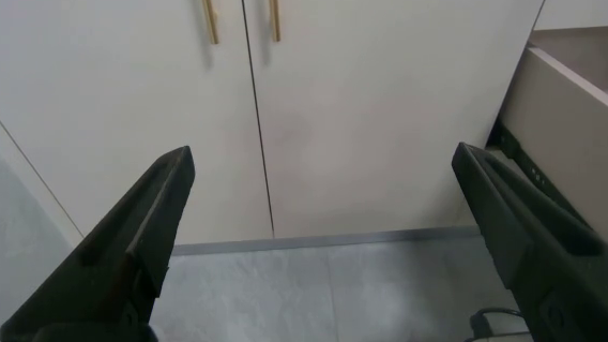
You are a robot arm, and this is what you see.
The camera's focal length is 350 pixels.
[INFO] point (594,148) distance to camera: 0.43 meters
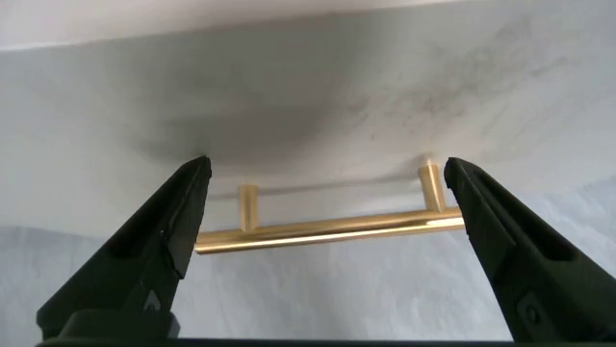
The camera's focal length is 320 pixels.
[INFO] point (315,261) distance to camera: 0.24 meters
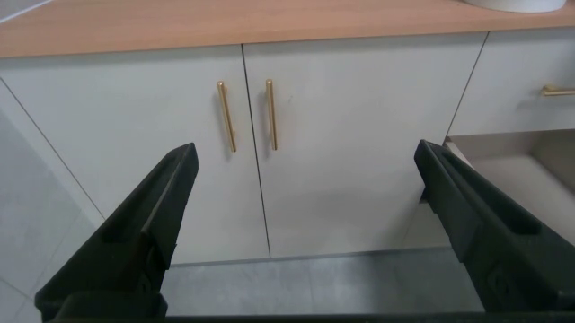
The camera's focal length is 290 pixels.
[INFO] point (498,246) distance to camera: 0.08 meters
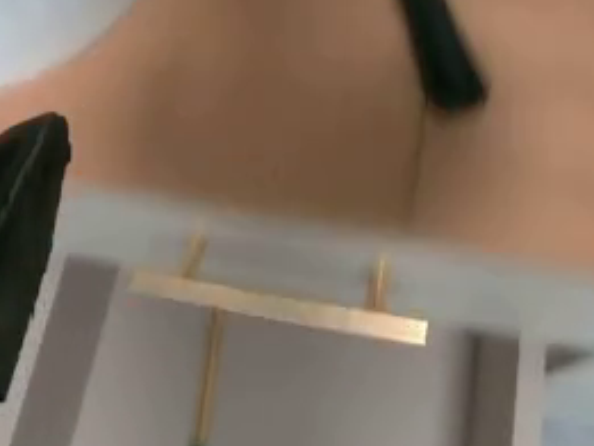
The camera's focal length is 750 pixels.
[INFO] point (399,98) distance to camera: 0.29 meters
